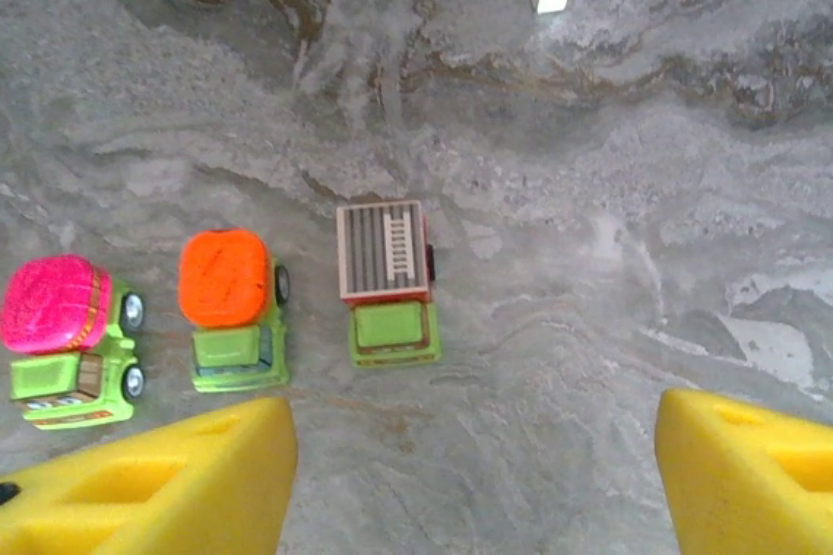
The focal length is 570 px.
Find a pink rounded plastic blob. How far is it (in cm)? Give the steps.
Pixel: (47, 313)
Edge pixels: (56, 256), (56, 351)
Apparent size = 351 - 256 = 95 px
True size ≈ 2.9 cm
Distance from the camera = focal length × true size / apparent size = 570 × 2.9 / 95 = 17.4 cm
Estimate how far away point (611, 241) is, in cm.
21.2
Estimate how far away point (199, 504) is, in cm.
6.4
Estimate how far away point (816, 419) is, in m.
0.195
